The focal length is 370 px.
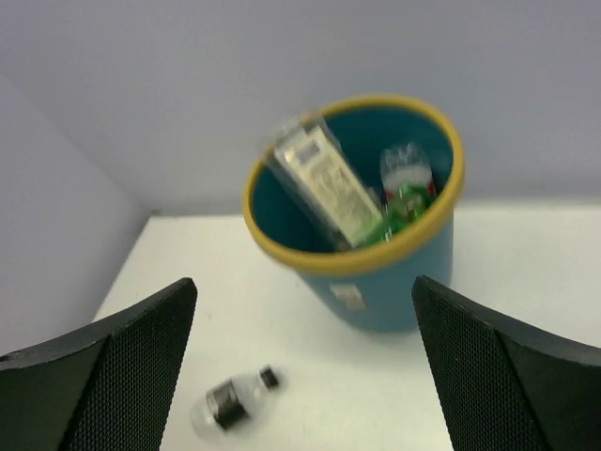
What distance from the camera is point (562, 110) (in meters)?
0.488

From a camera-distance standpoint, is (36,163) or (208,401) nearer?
(208,401)

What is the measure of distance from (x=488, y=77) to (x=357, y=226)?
0.275 meters

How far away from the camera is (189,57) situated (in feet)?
1.842

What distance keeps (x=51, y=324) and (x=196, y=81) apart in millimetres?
595

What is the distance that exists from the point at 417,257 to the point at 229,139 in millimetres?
462

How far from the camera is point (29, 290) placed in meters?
0.728

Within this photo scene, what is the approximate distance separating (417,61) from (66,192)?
73.8cm

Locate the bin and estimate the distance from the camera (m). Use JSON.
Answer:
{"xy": [399, 287], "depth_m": 0.393}

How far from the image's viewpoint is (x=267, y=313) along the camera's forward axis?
660mm

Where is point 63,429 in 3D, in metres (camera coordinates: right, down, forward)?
(-0.045, 0.037, 0.067)

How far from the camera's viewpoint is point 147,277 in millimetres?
823

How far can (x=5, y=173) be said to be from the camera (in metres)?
0.678

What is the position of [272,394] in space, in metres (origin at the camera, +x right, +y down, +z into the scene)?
(-0.055, 0.253, 0.571)

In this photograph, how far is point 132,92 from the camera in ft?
2.135

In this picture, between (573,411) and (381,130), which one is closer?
(573,411)

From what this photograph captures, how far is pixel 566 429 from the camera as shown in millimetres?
65

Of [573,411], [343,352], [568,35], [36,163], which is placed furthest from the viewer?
[36,163]
